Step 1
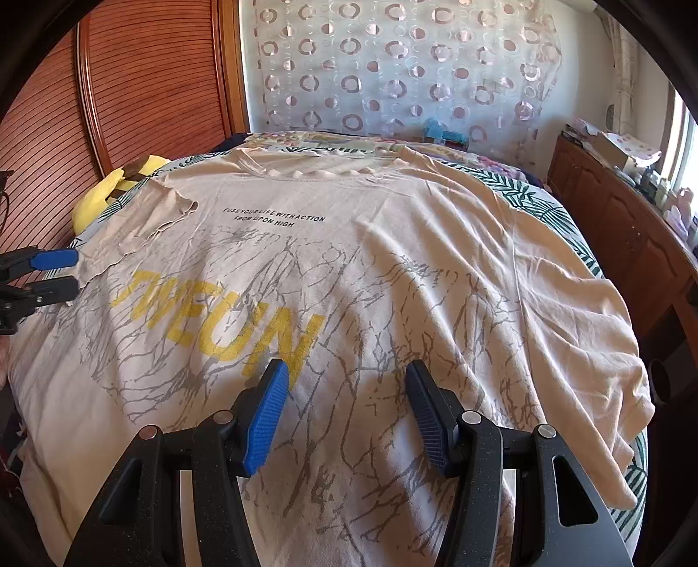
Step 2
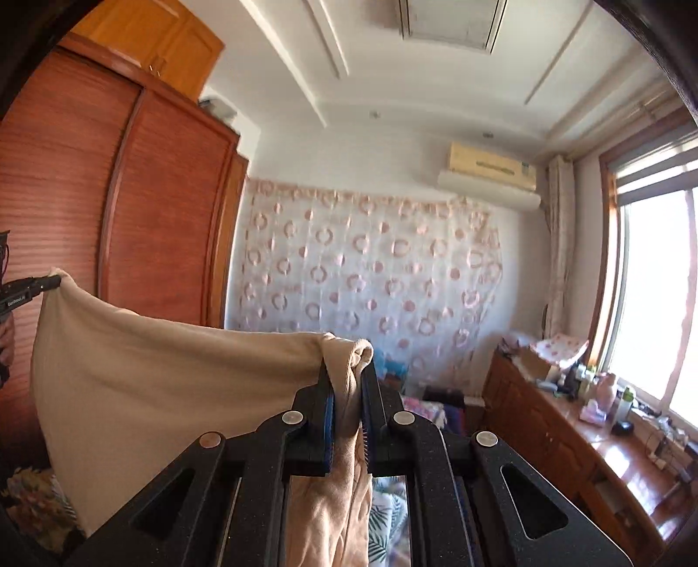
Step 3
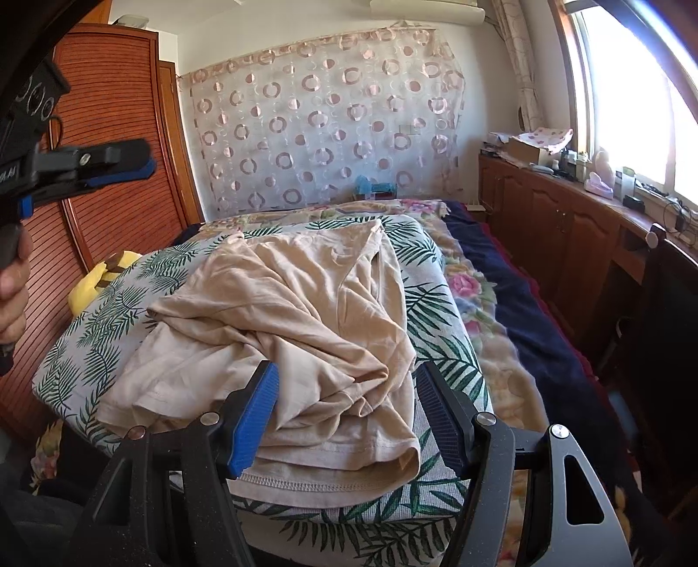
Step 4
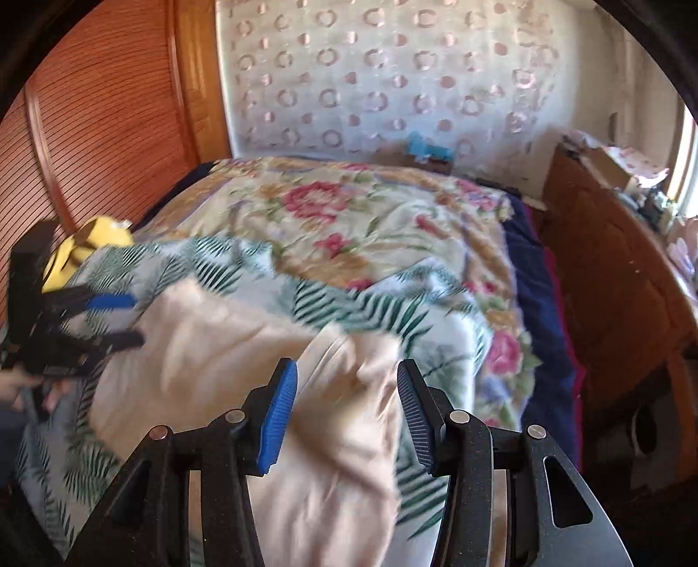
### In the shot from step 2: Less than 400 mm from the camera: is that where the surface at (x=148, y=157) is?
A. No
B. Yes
A. No

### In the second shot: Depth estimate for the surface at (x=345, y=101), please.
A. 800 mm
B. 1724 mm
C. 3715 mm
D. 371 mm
B. 1724 mm

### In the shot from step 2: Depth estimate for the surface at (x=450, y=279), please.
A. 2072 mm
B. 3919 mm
A. 2072 mm

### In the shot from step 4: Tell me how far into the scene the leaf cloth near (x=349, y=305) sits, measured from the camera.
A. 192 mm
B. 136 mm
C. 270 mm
C. 270 mm

